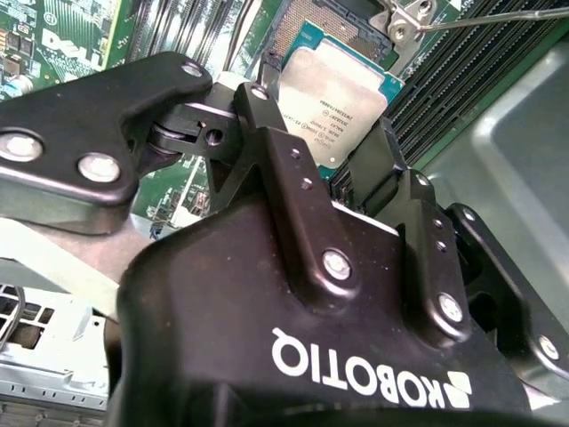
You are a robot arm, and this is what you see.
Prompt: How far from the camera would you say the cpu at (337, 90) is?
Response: 0.13 metres

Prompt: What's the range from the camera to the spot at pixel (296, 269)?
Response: 0.06 metres

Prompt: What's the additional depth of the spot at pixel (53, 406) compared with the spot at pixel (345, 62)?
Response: 0.13 metres

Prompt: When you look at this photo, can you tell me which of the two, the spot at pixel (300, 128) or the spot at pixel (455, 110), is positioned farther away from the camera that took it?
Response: the spot at pixel (455, 110)

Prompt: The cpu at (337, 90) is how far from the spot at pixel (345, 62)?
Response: 0.01 metres

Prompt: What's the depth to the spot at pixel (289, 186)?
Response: 0.07 metres

